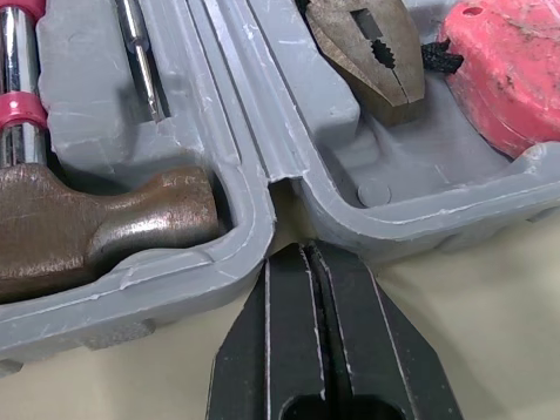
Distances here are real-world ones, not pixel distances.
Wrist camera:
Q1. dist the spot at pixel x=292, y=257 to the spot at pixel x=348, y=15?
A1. 70 mm

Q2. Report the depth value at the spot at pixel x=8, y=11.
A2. 116 mm

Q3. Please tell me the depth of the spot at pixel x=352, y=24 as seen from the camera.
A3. 121 mm

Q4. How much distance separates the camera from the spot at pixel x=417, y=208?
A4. 94 mm

